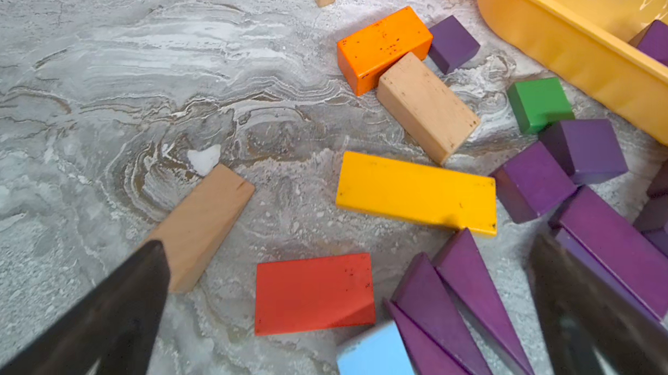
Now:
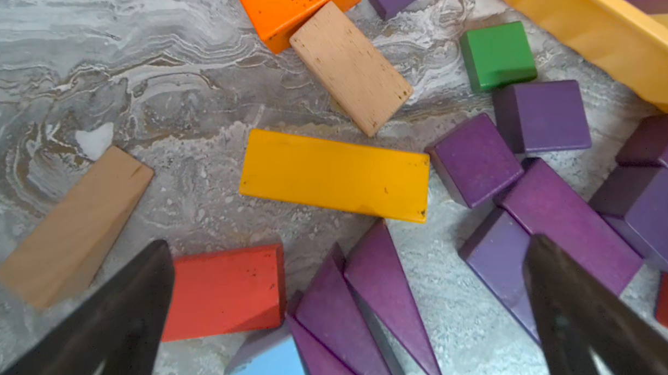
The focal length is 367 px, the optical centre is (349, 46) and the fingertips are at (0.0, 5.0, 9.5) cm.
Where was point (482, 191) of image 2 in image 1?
[543, 208]
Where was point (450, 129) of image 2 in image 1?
[506, 161]
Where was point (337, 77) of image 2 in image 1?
[420, 108]
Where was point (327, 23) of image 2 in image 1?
[409, 67]
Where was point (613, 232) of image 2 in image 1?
[656, 249]
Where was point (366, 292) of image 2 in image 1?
[457, 284]
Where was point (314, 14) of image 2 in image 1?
[398, 60]
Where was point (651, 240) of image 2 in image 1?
out of view
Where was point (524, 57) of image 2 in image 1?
[563, 104]
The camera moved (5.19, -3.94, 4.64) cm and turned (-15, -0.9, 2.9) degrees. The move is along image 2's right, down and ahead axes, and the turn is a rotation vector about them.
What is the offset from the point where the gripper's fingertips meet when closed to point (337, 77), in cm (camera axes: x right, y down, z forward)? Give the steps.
Same point in image 1: (420, 108)
Lens distortion: small
Without the rotation = (420, 108) rotated by (15, 0.9, -2.9) degrees = (426, 8)
Parallax in x = 426 − 337 = 89 px
Pixels from centre = 426 − 349 = 77 px
Depth = (focal length × move right − pixels from centre × move ahead) / parallax = (367 × 5.19 − 77 × 4.64) / 89 = (1904.73 − 357.28) / 89 = 1547.45 / 89 = 17.4 cm
Right of the camera = (x − centre x) × depth / focal length = (337 − 349) × 17.4 / 367 = -0.6 cm
Down from the camera = (y − centre y) × depth / focal length = (77 − 46) × 17.4 / 367 = 1.5 cm
From the fingertips = (right, down, depth) − fingertips = (-0.6, 1.5, 17.4) − (0.0, 5.0, 9.5) = (-0.6, -3.5, 7.9) cm
Is that point where the fingertips would close? no
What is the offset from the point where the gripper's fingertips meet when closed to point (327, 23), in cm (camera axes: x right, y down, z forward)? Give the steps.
Same point in image 1: (409, 67)
Lens distortion: small
Without the rotation = (409, 67) rotated by (15, 0.9, -2.9) degrees = (415, -34)
Parallax in x = 415 − 327 = 88 px
Pixels from centre = 415 − 349 = 66 px
Depth = (focal length × move right − pixels from centre × move ahead) / parallax = (367 × 5.19 − 66 × 4.64) / 88 = (1904.73 − 306.24) / 88 = 1598.49 / 88 = 18.2 cm
Right of the camera = (x − centre x) × depth / focal length = (327 − 349) × 18.2 / 367 = -1.1 cm
Down from the camera = (y − centre y) × depth / focal length = (23 − 46) × 18.2 / 367 = -1.1 cm
From the fingertips = (right, down, depth) − fingertips = (-1.1, -1.1, 18.2) − (0.0, 5.0, 9.5) = (-1.1, -6.1, 8.7) cm
Is that point where the fingertips would close? no
